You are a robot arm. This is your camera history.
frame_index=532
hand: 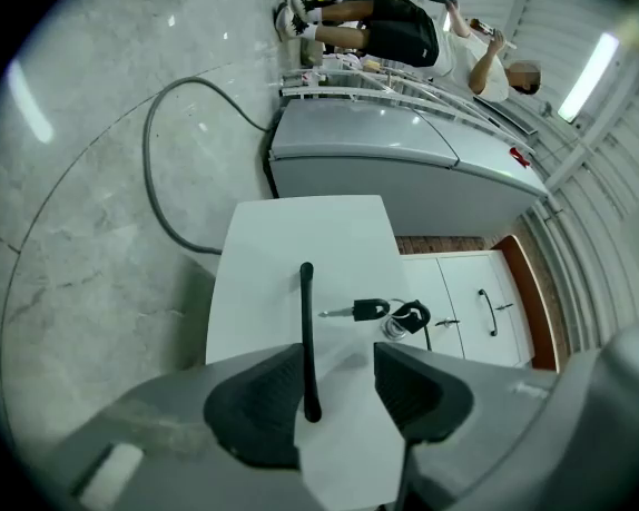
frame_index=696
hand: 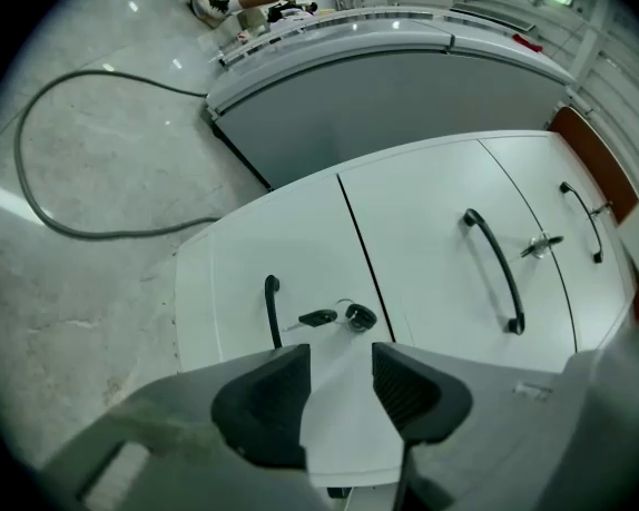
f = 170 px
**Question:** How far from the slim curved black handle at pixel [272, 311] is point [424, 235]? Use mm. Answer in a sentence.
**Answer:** The 3D distance between point [424, 235] and the slim curved black handle at pixel [272, 311] comes to 142 mm.

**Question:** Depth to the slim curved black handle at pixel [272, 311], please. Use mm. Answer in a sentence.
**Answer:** In camera coordinates, the slim curved black handle at pixel [272, 311] has a depth of 137 mm.

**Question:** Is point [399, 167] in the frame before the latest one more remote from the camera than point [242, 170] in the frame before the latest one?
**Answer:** Yes

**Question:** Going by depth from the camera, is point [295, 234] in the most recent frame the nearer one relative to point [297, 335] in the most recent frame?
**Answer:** No

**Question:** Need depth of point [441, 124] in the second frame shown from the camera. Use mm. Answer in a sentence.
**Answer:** The estimated depth of point [441, 124] in the second frame shown from the camera is 412 mm.

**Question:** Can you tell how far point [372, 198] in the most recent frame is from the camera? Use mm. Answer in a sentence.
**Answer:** Looking through the camera, point [372, 198] in the most recent frame is about 145 mm away.

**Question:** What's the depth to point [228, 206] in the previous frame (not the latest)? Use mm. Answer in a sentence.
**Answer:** Point [228, 206] in the previous frame (not the latest) is at a depth of 311 mm.

